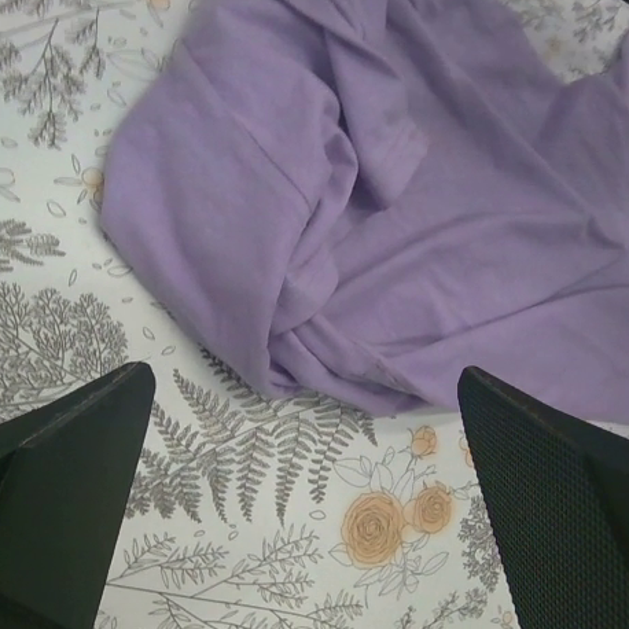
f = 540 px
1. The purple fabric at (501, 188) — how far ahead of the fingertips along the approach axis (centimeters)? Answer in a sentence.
The approach-axis offset between the TCP and the purple fabric is 21.3 centimetres.
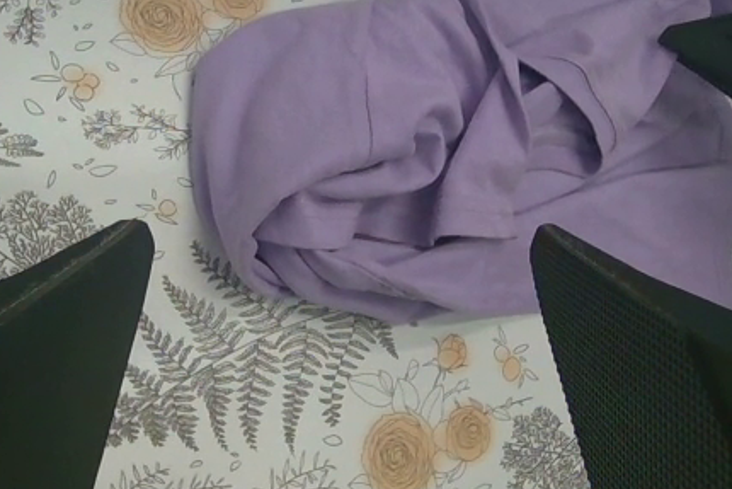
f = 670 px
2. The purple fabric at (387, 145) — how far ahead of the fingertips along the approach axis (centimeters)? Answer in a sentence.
The approach-axis offset between the TCP and the purple fabric at (387, 145) is 10.4 centimetres.
